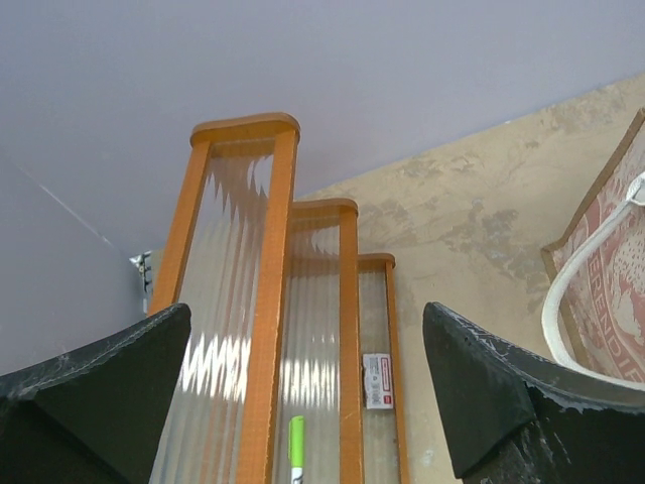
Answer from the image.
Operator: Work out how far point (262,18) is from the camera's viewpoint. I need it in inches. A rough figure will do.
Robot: 19
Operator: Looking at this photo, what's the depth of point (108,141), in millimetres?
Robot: 530
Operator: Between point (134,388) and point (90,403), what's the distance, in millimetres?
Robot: 20
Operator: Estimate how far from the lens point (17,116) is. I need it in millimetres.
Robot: 471
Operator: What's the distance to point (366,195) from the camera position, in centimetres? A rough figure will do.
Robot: 69
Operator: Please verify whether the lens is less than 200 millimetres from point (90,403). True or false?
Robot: true
